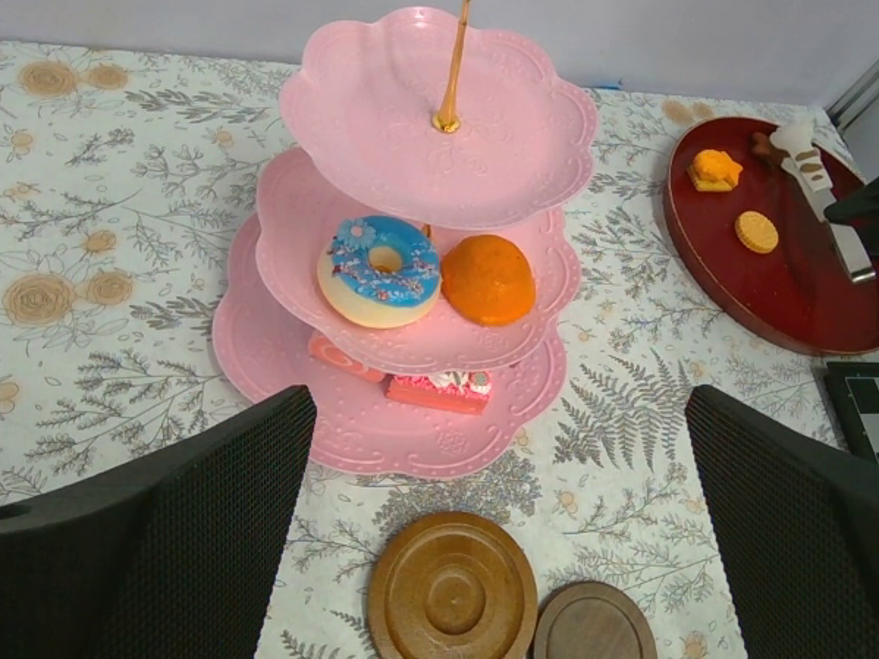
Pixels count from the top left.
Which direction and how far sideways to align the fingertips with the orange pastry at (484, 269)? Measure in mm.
Left by 14 millimetres

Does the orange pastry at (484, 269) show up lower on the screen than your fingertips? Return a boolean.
False

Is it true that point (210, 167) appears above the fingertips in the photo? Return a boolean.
True

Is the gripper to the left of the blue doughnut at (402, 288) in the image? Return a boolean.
False

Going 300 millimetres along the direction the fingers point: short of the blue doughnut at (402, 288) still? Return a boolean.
False

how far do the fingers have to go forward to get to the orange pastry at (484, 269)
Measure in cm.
18.2 centimetres

